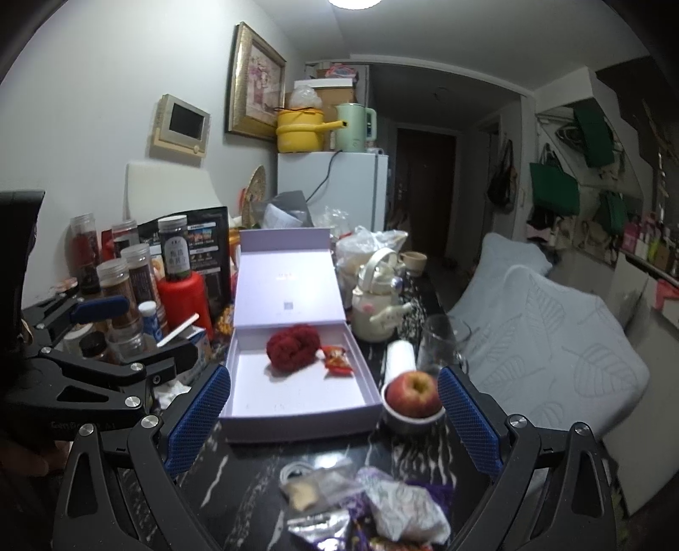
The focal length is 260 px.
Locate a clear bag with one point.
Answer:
(314, 488)

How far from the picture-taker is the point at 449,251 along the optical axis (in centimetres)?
371.4

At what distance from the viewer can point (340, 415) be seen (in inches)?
12.42

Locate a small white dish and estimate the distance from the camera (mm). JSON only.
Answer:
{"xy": [408, 420], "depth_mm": 295}

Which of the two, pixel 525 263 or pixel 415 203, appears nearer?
pixel 525 263

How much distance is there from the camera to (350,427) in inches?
13.01

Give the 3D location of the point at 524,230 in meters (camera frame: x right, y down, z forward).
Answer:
(1.415, -0.436, 1.527)

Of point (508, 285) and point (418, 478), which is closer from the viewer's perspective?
point (418, 478)

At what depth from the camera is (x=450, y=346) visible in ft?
1.225

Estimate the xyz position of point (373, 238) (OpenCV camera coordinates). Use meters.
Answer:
(0.098, -0.126, 0.631)

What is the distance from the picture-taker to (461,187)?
323.0 cm

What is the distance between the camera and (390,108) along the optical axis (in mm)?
2649

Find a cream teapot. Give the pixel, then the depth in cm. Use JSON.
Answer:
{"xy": [376, 310], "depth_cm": 49.8}

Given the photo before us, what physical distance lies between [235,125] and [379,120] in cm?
327.1

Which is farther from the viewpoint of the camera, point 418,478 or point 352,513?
point 418,478

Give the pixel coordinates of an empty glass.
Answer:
(437,343)

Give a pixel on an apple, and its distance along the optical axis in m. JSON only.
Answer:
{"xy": [414, 394], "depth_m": 0.306}

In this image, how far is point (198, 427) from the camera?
76 millimetres

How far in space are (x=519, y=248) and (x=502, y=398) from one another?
602 mm

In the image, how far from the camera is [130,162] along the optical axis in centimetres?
42.6

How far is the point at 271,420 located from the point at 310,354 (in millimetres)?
179

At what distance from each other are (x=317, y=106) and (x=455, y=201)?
3.151 metres

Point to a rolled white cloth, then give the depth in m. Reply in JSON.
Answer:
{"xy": [401, 358], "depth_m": 0.456}
